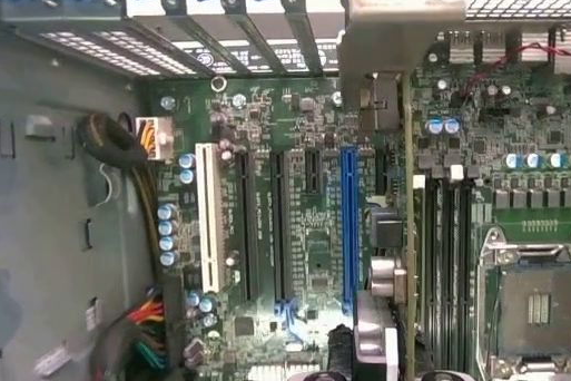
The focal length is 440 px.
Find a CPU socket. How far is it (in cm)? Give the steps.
Pixel: (538, 325)
Edge pixels: (539, 243), (539, 373)
Size in the image = 373 - 243 = 130 px
True size: about 8.1 cm
Depth = focal length * true size / size in the image = 440 * 8.1 / 130 = 27.4 cm
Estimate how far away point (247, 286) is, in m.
0.263
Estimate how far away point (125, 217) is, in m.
0.240
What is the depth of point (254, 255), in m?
0.263
